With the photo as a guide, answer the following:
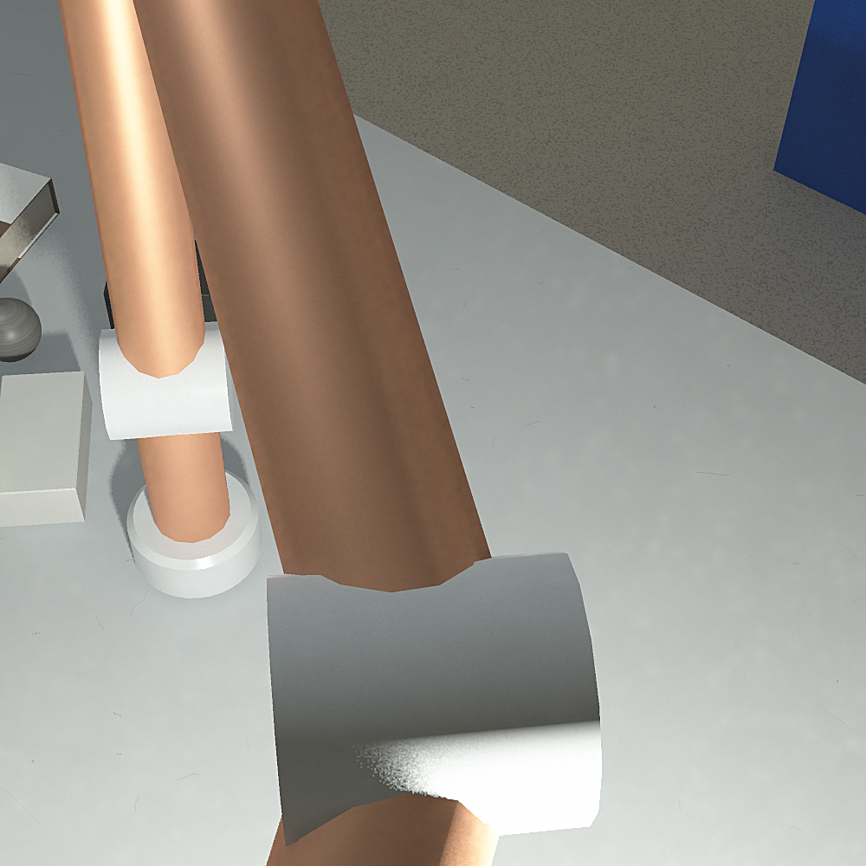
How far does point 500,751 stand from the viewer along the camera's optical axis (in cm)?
27.8

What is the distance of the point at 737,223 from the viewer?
7.667ft

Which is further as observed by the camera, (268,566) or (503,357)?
(503,357)

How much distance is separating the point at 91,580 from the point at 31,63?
0.473 meters

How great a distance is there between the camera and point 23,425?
2.860 ft

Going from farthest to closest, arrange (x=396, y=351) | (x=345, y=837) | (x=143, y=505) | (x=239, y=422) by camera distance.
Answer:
(x=239, y=422)
(x=143, y=505)
(x=396, y=351)
(x=345, y=837)

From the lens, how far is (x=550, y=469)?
897 mm

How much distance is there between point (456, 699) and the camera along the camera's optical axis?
0.276 meters

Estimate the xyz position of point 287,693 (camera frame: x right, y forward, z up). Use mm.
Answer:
(-26, 275, -47)

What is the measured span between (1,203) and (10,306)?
0.104 meters

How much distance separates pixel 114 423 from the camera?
0.726 m

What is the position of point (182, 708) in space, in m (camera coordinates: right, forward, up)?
(-0.131, 0.793, -0.144)

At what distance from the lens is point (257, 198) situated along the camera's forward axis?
0.318 meters

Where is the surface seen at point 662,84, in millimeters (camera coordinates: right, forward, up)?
(384, 2551, 585)

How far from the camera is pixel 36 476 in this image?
84.9 centimetres

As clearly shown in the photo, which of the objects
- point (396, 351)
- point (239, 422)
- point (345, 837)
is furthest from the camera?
point (239, 422)

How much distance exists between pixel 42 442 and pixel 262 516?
132mm

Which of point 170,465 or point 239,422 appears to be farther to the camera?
point 239,422

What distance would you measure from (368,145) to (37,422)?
1.113 ft

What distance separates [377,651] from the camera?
27.8cm

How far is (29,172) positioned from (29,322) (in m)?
0.138

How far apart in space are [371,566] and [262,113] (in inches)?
4.02

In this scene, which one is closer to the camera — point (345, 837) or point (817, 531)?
point (345, 837)
